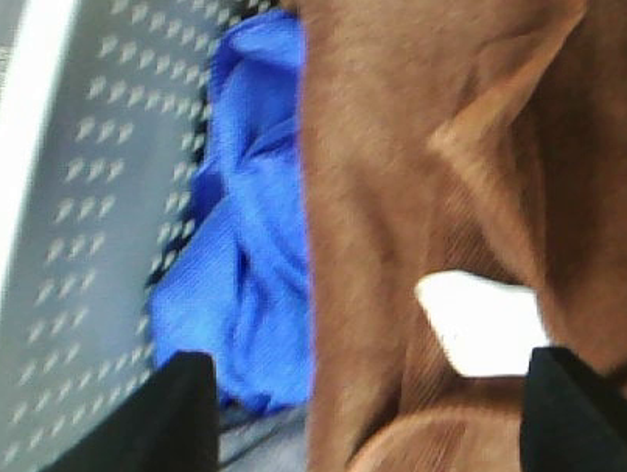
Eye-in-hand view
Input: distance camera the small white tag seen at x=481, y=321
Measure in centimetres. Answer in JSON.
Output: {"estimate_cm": 18.6}
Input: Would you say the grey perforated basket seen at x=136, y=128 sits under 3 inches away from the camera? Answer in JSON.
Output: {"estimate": false}
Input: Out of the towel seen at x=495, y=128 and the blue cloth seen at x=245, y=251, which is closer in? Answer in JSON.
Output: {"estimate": "towel"}
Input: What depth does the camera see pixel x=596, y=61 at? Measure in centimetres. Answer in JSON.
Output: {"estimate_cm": 22.5}
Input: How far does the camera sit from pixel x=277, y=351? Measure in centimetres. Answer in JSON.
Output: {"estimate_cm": 24.6}
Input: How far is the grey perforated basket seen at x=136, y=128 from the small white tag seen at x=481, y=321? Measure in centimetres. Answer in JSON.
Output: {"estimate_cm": 10.7}
